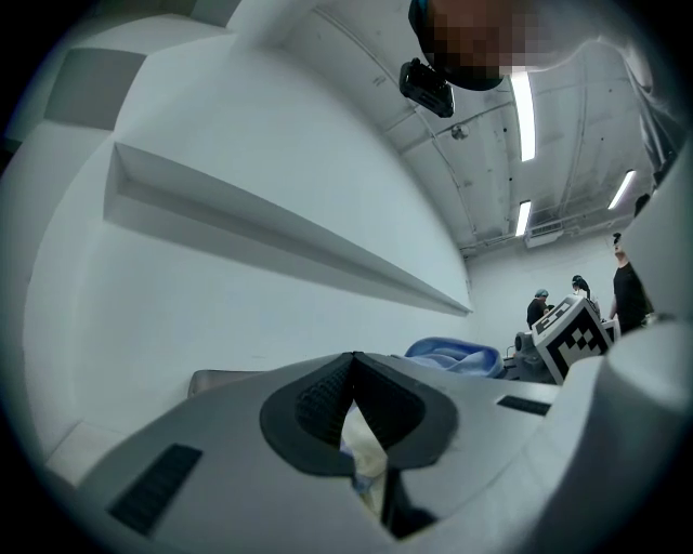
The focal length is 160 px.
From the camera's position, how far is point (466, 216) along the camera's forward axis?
100.89 inches

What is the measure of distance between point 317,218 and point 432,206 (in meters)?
2.29

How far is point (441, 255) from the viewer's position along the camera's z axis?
1755 mm

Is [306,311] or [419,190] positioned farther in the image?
[419,190]

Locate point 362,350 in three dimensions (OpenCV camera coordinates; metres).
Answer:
(0.066, 0.374, 0.754)

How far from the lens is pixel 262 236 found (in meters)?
0.53

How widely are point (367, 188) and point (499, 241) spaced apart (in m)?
4.24

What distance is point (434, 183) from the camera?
2.02 metres

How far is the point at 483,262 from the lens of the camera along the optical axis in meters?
3.58

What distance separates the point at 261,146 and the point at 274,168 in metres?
0.10

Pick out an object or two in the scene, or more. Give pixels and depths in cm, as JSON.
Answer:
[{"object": "long ledge", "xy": [291, 234], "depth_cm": 58.3}]

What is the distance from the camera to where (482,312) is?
3.37 metres

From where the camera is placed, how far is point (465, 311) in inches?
116.04

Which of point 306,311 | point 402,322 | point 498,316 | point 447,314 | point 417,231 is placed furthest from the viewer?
point 498,316

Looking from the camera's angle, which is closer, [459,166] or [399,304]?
[399,304]

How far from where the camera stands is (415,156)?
166.8 centimetres

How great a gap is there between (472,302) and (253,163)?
189.97 inches

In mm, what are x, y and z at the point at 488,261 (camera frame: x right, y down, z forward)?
(3649, -327, 3488)
